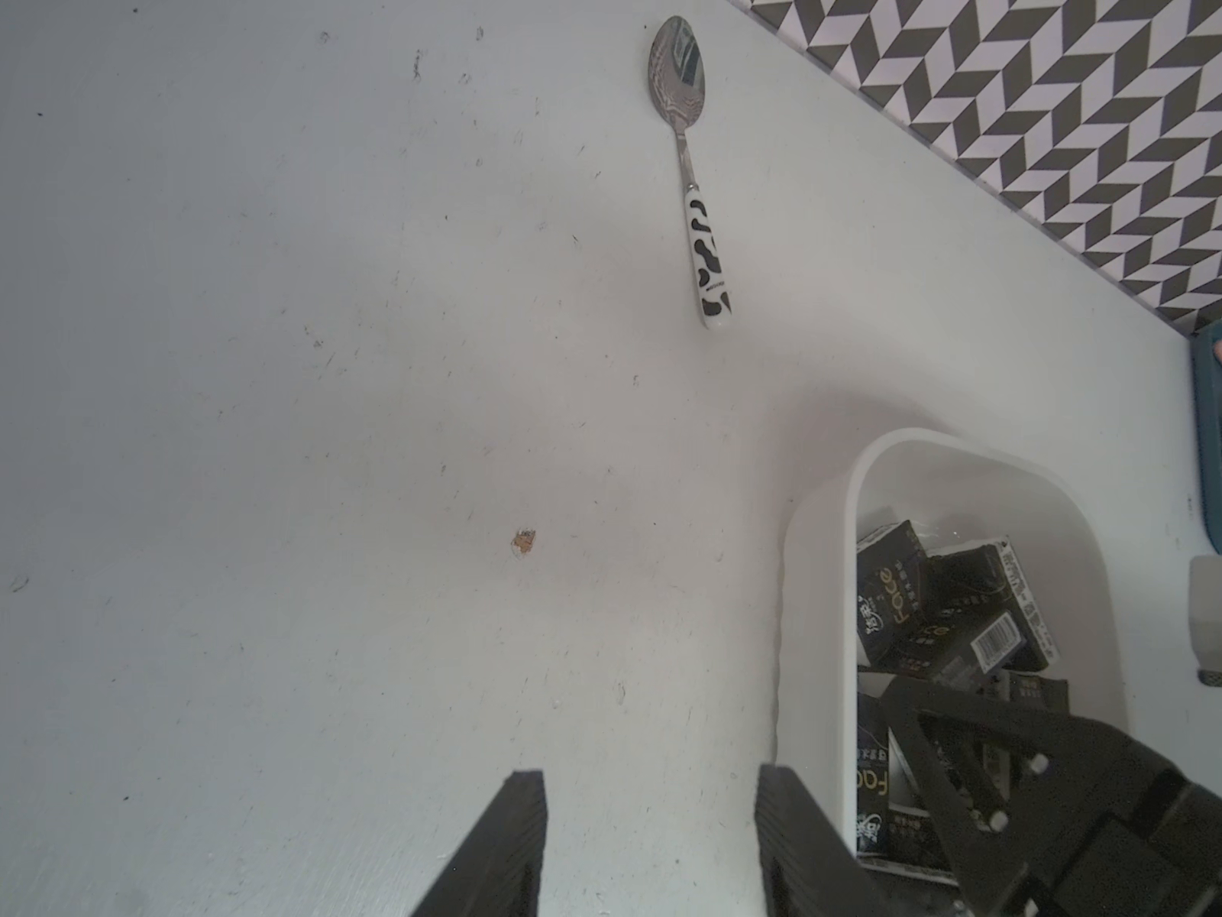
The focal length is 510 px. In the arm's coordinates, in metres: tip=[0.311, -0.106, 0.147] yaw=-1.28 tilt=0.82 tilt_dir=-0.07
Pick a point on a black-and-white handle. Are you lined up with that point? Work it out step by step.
Black-and-white handle: at (713, 297)
Where the gripper would land, going straight down: (497, 693)
Gap right in the picture ≈ 0.108 m
Gap up in the picture ≈ 0.192 m
Picture right, in the arm's axes = (cos(yaw), sin(yaw)) = (cos(-1.28), sin(-1.28)) = (0.287, -0.958)
Picture up, in the arm's axes = (-sin(yaw), cos(yaw)) = (0.958, 0.287)
Move = gap right × picture right + gap up × picture up = 0.108 × (0.287, -0.958) + 0.192 × (0.958, 0.287) = (0.215, -0.048) m
Goal = tip + move = (0.311, -0.106) + (0.215, -0.048) = (0.526, -0.154) m
Length of the move = √(0.215² + (-0.048)²) = 0.220 m
Lined up (within 0.02 m)? 0.220 ≥ 0.02, so no
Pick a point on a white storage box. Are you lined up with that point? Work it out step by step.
White storage box: at (968, 491)
Where the gripper would land, going straight down: (497, 693)
Gap right in the picture ≈ 0.247 m
Gap up in the picture ≈ 0.093 m
Picture right, in the arm's axes = (cos(yaw), sin(yaw)) = (cos(-1.28), sin(-1.28)) = (0.287, -0.958)
Picture up, in the arm's axes = (-sin(yaw), cos(yaw)) = (0.958, 0.287)
Move = gap right × picture right + gap up × picture up = 0.247 × (0.287, -0.958) + 0.093 × (0.958, 0.287) = (0.160, -0.210) m
Goal = tip + move = (0.311, -0.106) + (0.160, -0.210) = (0.471, -0.316) m
Length of the move = √(0.160² + (-0.210)²) = 0.264 m
Lined up (within 0.02 m)? 0.264 ≥ 0.02, so no
